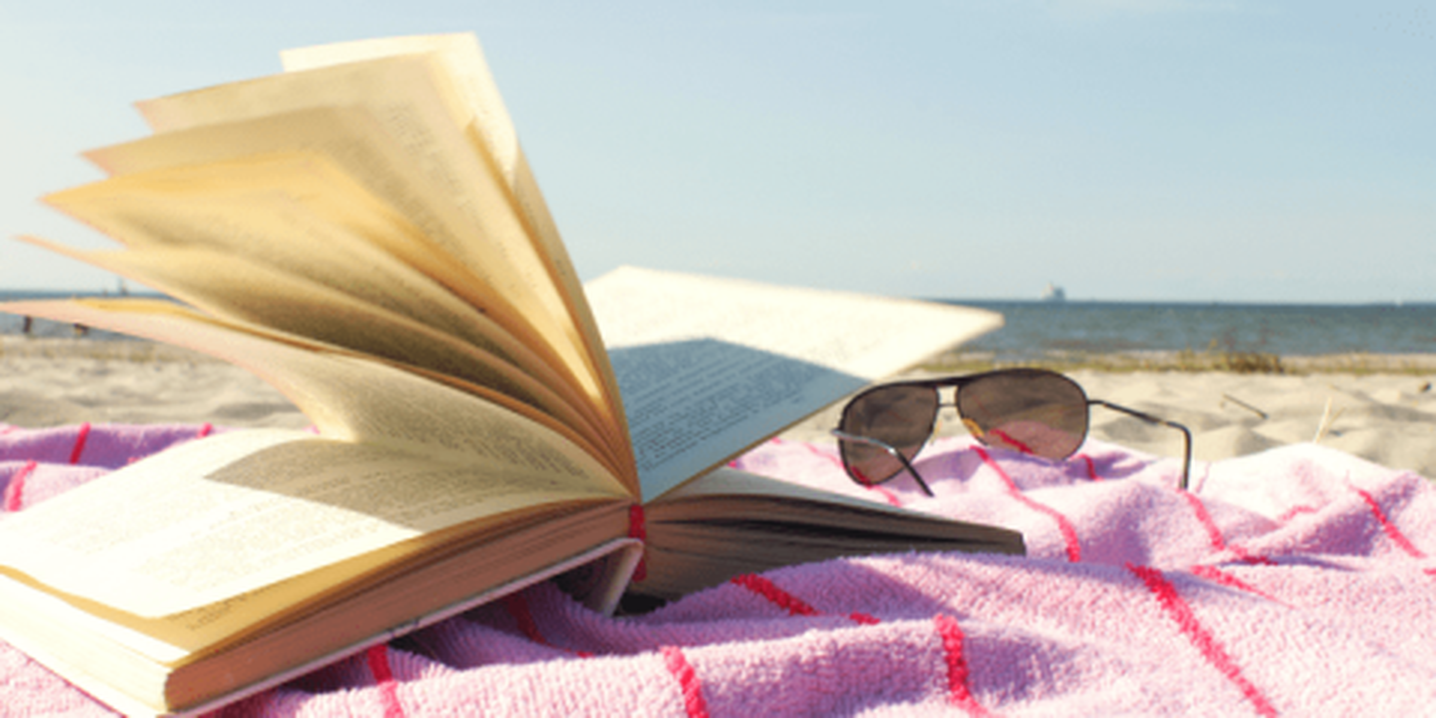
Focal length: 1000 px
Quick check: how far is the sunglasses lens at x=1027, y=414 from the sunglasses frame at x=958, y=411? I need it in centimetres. 3.2 centimetres
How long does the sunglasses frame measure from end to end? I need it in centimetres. 15.7 centimetres
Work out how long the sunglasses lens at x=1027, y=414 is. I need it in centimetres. 5.9 centimetres
